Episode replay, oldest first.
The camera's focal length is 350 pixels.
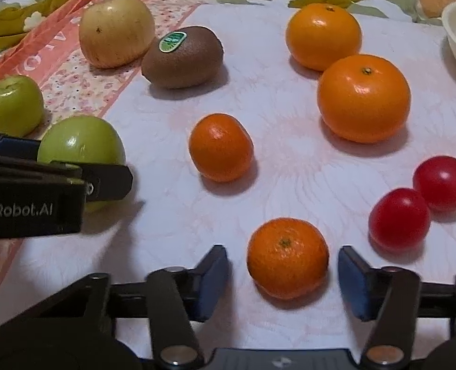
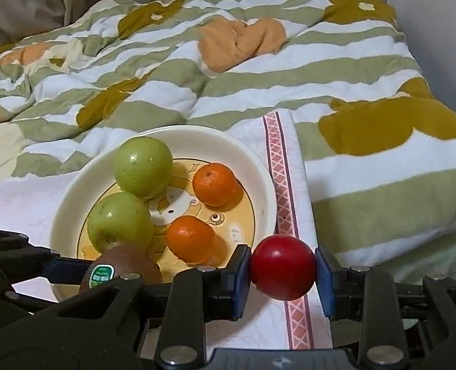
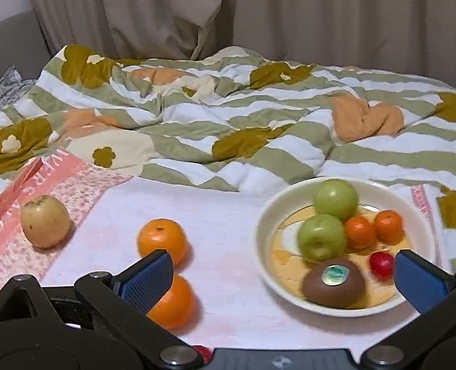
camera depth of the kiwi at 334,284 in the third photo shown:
0.301 m.
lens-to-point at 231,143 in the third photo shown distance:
0.905 m.
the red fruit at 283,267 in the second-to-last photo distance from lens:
0.127 m.
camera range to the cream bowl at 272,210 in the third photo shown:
0.419 m.
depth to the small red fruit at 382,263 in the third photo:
0.330 m.
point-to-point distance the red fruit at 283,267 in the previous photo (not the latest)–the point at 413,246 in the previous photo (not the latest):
0.378 m.
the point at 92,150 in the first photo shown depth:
0.177 m.
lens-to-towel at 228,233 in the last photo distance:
0.436 m.
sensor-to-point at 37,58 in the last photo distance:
1.591 m.
